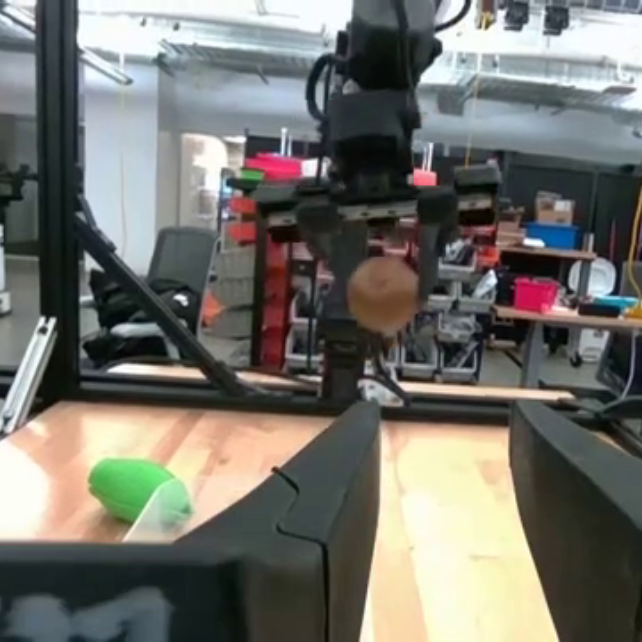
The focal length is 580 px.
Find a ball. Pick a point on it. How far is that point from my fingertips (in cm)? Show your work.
Where the fingertips would meet: at (443, 420), depth ≈ 10.9 cm
Ball: at (382, 282), depth ≈ 38.9 cm
Ahead = object depth − fingertip depth = 38.9 − 10.9 = 28.0 cm
Right of the fingertips ≈ -1.4 cm
Down from the fingertips ≈ -4.5 cm
Straight-line distance = √(ahead² + right² + down²) = √(28.0² + (-1.4)² + (-4.5)²) = 28.4 cm
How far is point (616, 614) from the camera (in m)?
0.066
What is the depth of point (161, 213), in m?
4.857
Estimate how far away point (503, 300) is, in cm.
244.6
